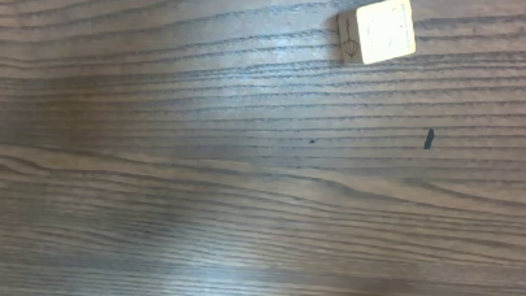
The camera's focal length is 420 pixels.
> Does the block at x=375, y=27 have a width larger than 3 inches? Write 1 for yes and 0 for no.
0
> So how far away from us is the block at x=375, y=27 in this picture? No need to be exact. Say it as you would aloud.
Nine inches.
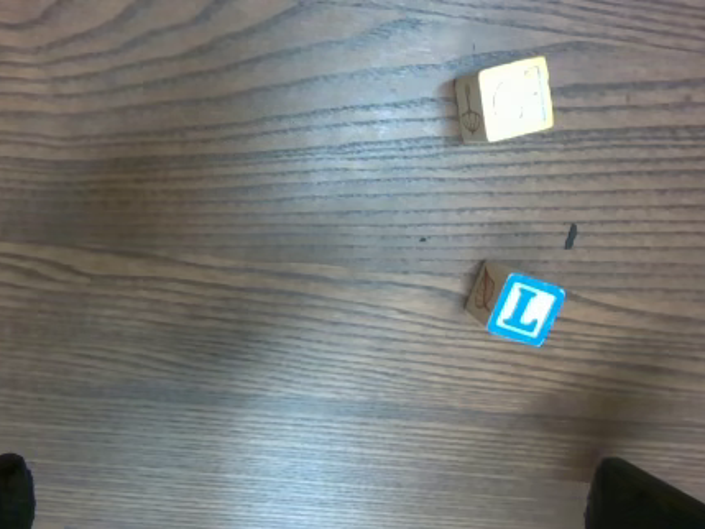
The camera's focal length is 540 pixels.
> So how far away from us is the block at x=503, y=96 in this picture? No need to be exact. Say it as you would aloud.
Nine inches.
